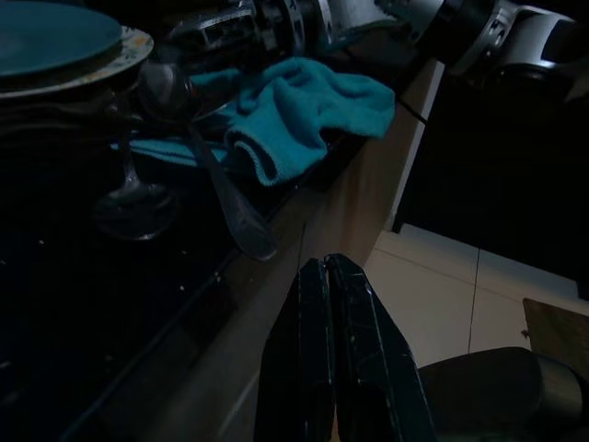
I need to know which of pixel [398, 406] and pixel [216, 98] is farther from the camera.
I'd go with pixel [216, 98].
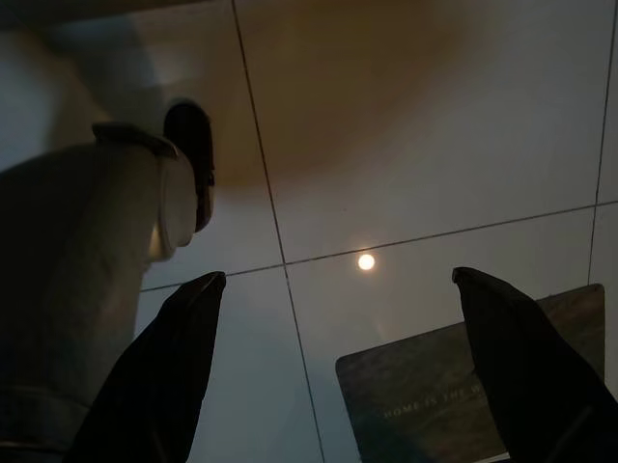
I need to know which of pixel [491, 296] and pixel [332, 390] is farther from the camera.
I'd go with pixel [332, 390].
